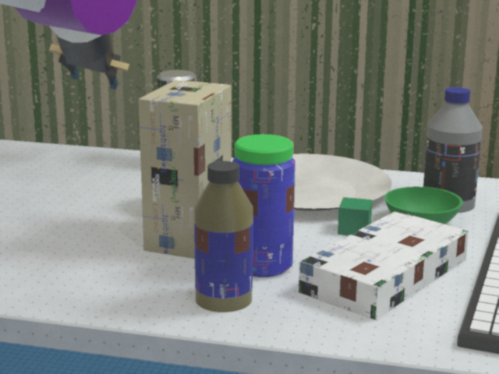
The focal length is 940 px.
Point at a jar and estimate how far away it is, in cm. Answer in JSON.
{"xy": [269, 199], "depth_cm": 94.0}
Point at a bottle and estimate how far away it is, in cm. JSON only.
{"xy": [454, 148], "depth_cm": 112.4}
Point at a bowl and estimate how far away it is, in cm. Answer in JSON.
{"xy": [424, 202], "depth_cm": 114.8}
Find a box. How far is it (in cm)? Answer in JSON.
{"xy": [382, 263], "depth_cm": 92.5}
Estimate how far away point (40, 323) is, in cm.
88.4
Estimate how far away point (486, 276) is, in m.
0.949
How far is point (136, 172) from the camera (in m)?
1.290
